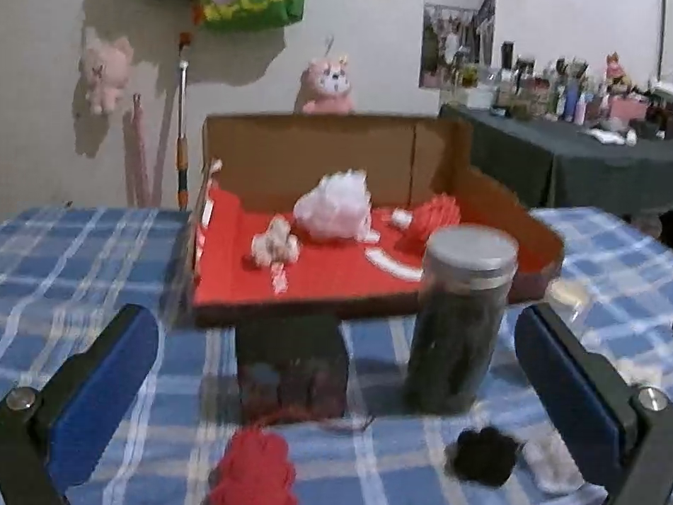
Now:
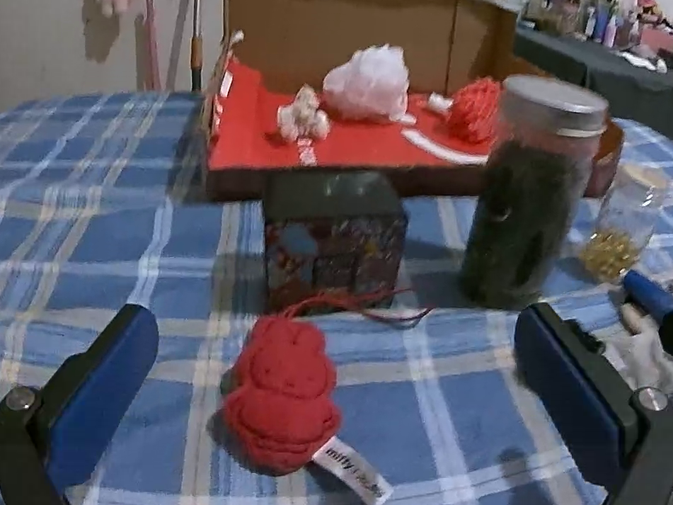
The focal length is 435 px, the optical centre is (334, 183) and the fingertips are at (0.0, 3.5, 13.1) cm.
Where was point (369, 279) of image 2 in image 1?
[323, 398]
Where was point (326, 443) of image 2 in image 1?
out of view
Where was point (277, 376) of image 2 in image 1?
[250, 474]
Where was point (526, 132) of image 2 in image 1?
[448, 282]
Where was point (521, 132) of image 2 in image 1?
[443, 281]
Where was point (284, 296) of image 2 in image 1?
[256, 411]
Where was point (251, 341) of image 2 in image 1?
[230, 449]
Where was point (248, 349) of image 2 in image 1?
[228, 455]
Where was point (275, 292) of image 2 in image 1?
[248, 409]
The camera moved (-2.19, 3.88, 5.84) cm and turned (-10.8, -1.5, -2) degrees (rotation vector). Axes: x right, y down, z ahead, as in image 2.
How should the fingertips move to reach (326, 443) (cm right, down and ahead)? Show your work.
Same point in image 1: out of view, so can't triangulate
Depth by eye ≈ 14.8 cm
Right of the camera ≈ -0.3 cm
Down from the camera ≈ 10.2 cm
Offset = (right, down, depth) - fingertips = (-0.3, 10.2, 14.8) - (0.0, 3.5, 13.1) = (-0.3, 6.7, 1.7) cm
Would closing now pinch that exact spot? no
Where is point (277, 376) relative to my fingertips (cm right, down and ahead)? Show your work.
Same point in image 1: (250, 474)
Lens distortion: too large to triangulate
Depth by eye ≈ 15.6 cm
Right of the camera ≈ -2.2 cm
Down from the camera ≈ 7.5 cm
Offset = (right, down, depth) - fingertips = (-2.2, 7.5, 15.6) - (0.0, 3.5, 13.1) = (-2.2, 4.0, 2.5) cm
Would closing now pinch that exact spot? no
